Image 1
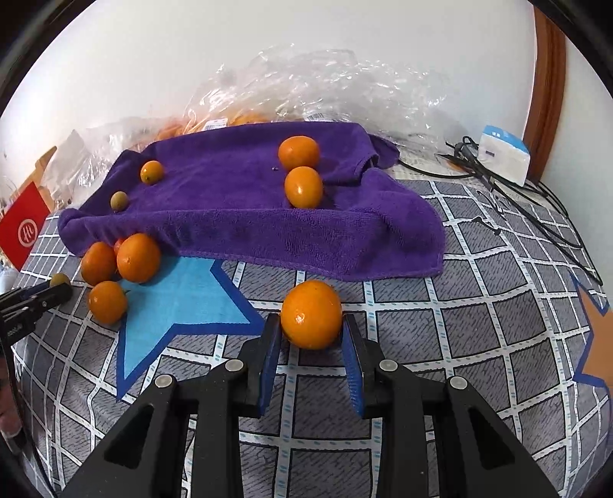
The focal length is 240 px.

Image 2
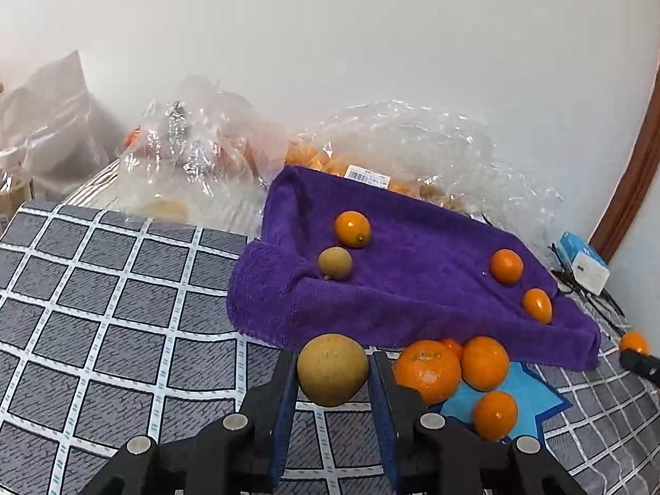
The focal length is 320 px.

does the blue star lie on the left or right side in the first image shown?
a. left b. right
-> a.
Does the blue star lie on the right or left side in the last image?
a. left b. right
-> b.
